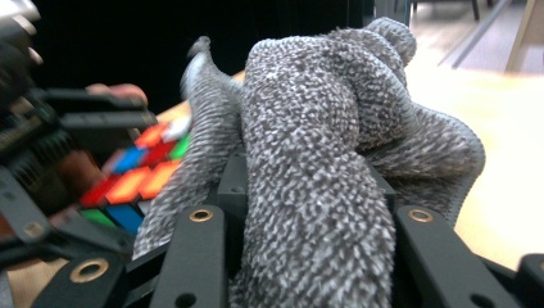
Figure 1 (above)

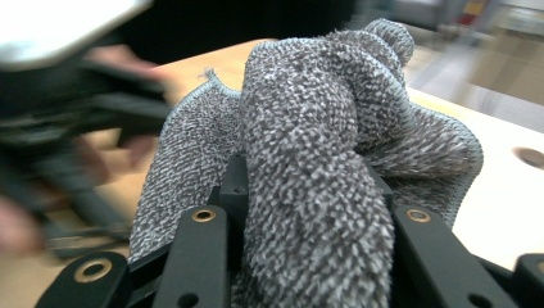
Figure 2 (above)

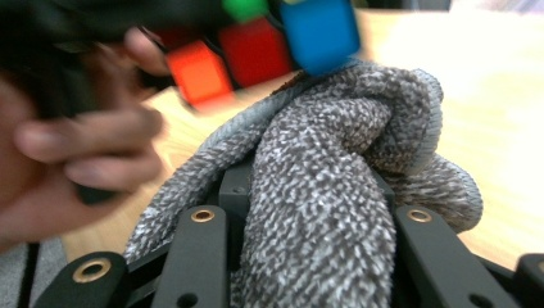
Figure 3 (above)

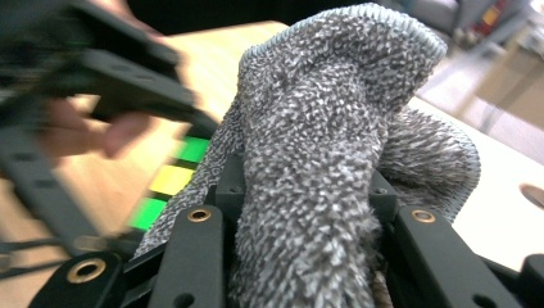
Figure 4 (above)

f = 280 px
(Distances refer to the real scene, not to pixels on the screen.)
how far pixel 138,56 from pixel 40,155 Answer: 2.4 inches
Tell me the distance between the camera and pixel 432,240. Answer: 2.4 inches
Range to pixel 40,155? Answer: 3.3 inches
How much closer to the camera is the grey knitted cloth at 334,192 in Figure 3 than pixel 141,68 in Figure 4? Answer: 2.1 inches
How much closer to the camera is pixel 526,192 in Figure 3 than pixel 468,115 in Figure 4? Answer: 50.0 inches
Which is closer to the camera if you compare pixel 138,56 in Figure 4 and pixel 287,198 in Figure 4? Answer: pixel 287,198 in Figure 4
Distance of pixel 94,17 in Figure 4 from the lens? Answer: 4.1 inches
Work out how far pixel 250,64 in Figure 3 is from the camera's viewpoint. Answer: 3.3 inches
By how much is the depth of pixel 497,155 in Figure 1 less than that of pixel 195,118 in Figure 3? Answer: 3.3 inches
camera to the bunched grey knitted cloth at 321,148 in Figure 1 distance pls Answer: 2.8 inches
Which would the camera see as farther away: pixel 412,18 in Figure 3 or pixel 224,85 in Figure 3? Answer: pixel 412,18 in Figure 3
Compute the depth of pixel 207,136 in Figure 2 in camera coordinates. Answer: 4.6 inches
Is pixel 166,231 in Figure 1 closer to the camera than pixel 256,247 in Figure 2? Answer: nope
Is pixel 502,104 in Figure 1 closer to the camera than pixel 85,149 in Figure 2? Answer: nope
